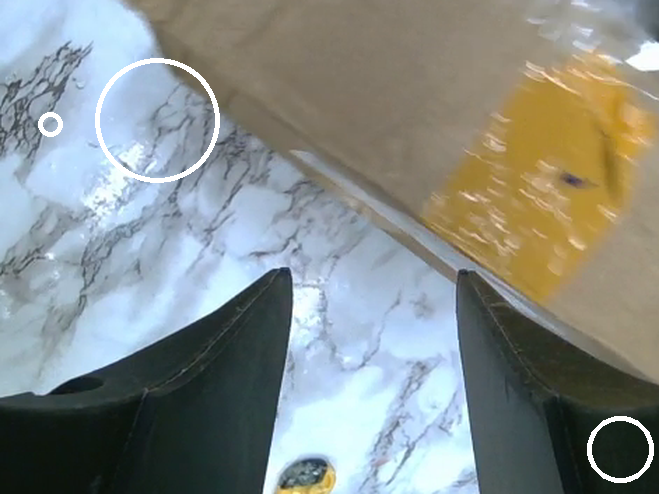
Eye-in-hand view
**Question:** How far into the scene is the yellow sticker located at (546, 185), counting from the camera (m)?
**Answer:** About 0.153 m.

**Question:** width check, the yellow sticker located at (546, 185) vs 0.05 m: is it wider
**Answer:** Yes.

